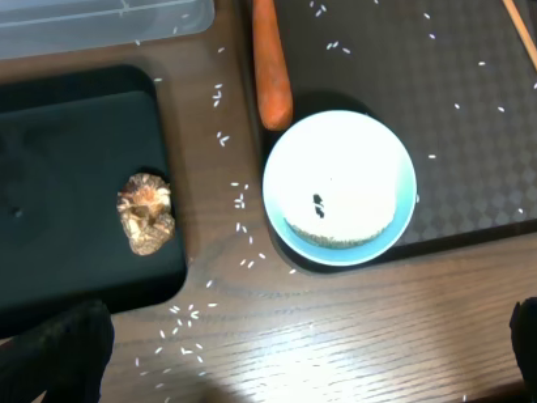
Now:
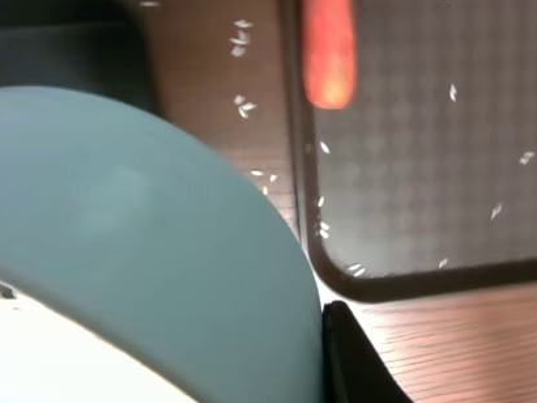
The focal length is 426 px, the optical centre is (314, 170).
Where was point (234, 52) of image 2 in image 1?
[215, 104]
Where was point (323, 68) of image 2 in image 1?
[270, 102]
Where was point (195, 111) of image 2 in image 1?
[190, 145]
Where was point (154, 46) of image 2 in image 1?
[162, 105]
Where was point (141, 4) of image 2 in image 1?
[155, 80]
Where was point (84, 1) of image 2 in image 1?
[118, 83]
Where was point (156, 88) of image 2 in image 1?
[163, 132]
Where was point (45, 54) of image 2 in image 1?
[92, 116]
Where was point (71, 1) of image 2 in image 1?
[110, 84]
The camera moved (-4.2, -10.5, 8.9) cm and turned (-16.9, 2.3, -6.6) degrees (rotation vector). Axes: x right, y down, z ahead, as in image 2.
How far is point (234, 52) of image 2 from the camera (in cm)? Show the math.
Same point in image 1: (215, 104)
Lens distortion: small
Without the rotation = (215, 104) rotated by (16.9, -2.3, 6.6) degrees = (203, -50)
Parallax in y = -50 − 52 = -102 px
Pixels from centre = -50 − 170 = -220 px
Depth = (focal length × move down − pixels from centre × move ahead) ÷ parallax = (426 × (-10.5) − (-220) × 8.9) ÷ (-102) = (-4473 − (-1958)) ÷ (-102) = -2515 ÷ (-102) = 24.7 cm
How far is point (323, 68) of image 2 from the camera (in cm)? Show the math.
Same point in image 1: (270, 102)
Lens distortion: small
Without the rotation = (270, 102) rotated by (16.9, -2.3, 6.6) degrees = (264, -44)
Parallax in y = -44 − 68 = -112 px
Pixels from centre = -44 − 170 = -214 px
Depth = (focal length × move down − pixels from centre × move ahead) ÷ parallax = (426 × (-10.5) − (-214) × 8.9) ÷ (-112) = (-4473 − (-1904.6)) ÷ (-112) = -2568.4 ÷ (-112) = 22.9 cm
